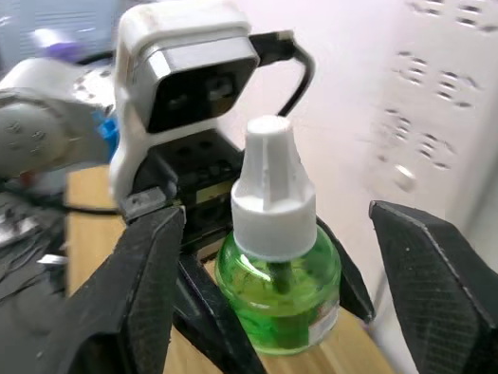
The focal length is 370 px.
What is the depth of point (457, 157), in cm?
22.4
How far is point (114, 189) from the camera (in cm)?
16.9
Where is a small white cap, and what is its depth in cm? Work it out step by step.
Location: (273, 192)
Endpoints: (269, 116), (276, 261)
Size in pixels = √((276 − 269)² + (261 − 116)²) = 145 px
True size ≈ 4.1 cm
Depth = focal length × true size / size in pixels = 370 × 4.1 / 145 = 10.5 cm
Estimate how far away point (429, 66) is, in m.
0.22
